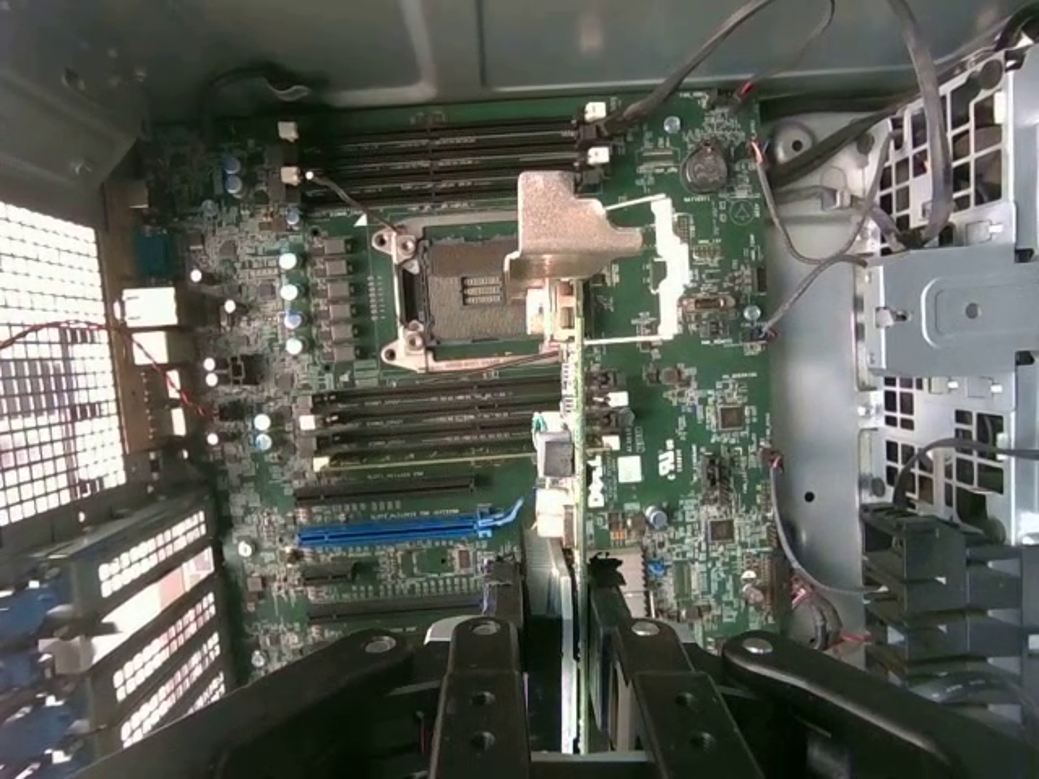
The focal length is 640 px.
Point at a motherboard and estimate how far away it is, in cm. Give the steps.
Position in the image: (474, 320)
Edge pixels: (199, 399), (766, 365)
Span in pixels = sqrt((766 - 199)**2 + (399 - 365)**2) = 568 px
Actual span ~ 28.3 cm
Distance = focal length * actual span / span in pixels = 640 * 28.3 / 568 = 31.9 cm
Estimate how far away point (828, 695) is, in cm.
8.9
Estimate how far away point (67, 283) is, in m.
0.25
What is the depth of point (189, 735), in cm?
7.9
